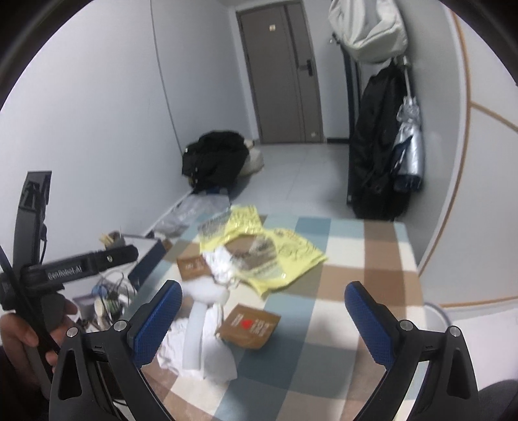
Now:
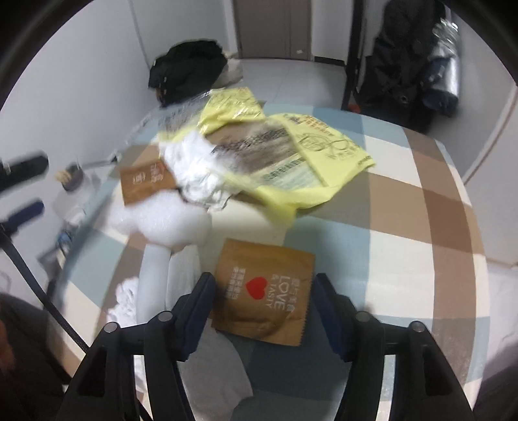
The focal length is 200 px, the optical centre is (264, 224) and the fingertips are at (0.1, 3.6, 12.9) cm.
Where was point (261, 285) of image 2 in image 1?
[249, 323]
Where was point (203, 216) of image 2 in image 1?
[225, 291]
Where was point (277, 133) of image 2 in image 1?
[267, 245]
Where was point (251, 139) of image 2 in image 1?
[251, 251]
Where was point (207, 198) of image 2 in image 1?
[227, 282]
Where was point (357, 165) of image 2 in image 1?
[310, 262]
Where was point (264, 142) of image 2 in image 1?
[258, 252]
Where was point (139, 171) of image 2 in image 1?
[189, 261]
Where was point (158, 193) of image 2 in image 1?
[201, 276]
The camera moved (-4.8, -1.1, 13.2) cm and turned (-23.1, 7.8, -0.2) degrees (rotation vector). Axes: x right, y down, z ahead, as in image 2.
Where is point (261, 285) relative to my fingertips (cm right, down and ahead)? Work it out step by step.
Same point in image 1: (249, 323)
Lens distortion: too large to triangulate
Estimated depth ≈ 10.9 cm
Right of the camera = (x − centre x) × depth ÷ focal length = (261 − 264) × 10.9 ÷ 200 = -0.2 cm
Down from the camera = (y − centre y) × depth ÷ focal length = (285 − 224) × 10.9 ÷ 200 = 3.3 cm
From the fingertips = (right, down, depth) − fingertips = (-0.2, 3.3, 10.9) − (0.1, 3.6, 12.9) = (-0.3, -0.3, -2.0) cm
Between the fingers? yes
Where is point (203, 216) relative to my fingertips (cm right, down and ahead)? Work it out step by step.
Same point in image 1: (225, 291)
Lens distortion: small
With the camera's turn undone = (225, 291) rotated by (23.1, -7.8, 0.2) degrees = (198, 209)
Disparity in y = 209 − 216 = -7 px, too small to triangulate
Estimated depth ≈ 13.4 cm
Right of the camera = (x − centre x) × depth ÷ focal length = (203 − 264) × 13.4 ÷ 200 = -4.1 cm
Down from the camera = (y − centre y) × depth ÷ focal length = (216 − 224) × 13.4 ÷ 200 = -0.5 cm
From the fingertips = (right, down, depth) − fingertips = (-4.1, -0.5, 13.4) − (0.1, 3.6, 12.9) = (-4.2, -4.1, 0.5) cm
Between the fingers? no
